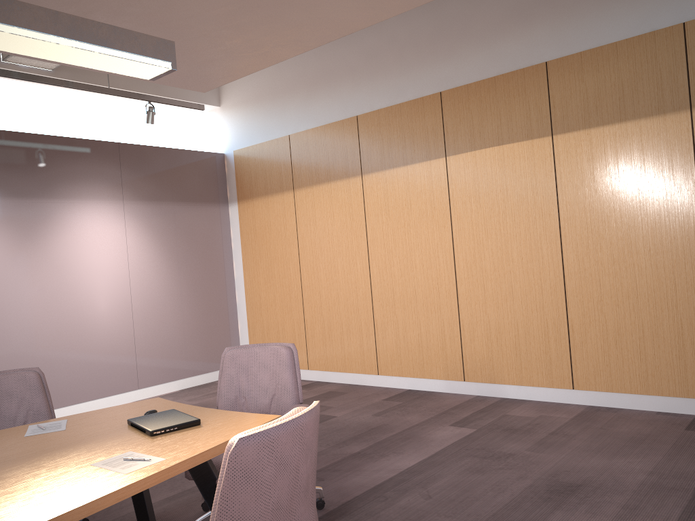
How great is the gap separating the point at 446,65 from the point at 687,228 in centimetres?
270

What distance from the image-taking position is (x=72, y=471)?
216cm

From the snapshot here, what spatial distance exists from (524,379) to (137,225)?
470cm

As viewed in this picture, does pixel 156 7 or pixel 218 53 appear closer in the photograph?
pixel 156 7

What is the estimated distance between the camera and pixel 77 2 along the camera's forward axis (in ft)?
11.8

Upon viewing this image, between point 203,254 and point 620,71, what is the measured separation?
5.28 m

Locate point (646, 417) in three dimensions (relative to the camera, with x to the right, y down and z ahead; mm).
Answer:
(2360, 1240, 4752)

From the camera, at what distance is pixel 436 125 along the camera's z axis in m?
6.07

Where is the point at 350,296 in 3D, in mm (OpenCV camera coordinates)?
(35, 418, 6921)

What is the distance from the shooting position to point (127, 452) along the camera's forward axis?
234 cm

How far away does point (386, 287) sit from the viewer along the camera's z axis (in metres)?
6.58

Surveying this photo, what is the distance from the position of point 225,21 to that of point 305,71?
10.7 feet

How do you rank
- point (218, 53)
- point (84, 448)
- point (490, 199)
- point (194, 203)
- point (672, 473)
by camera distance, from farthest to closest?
point (194, 203) > point (490, 199) > point (218, 53) > point (672, 473) > point (84, 448)

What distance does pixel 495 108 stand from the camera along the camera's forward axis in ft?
18.6

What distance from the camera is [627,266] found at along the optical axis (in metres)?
4.97

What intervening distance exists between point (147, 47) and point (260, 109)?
5.09 metres

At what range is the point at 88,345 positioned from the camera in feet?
21.8

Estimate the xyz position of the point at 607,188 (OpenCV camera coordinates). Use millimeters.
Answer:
(2181, -600, 5043)

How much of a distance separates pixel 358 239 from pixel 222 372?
339cm

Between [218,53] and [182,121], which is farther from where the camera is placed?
[182,121]

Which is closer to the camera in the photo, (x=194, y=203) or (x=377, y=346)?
(x=377, y=346)

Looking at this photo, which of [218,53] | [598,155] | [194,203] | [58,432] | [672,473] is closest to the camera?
[58,432]

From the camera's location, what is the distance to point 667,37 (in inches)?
185
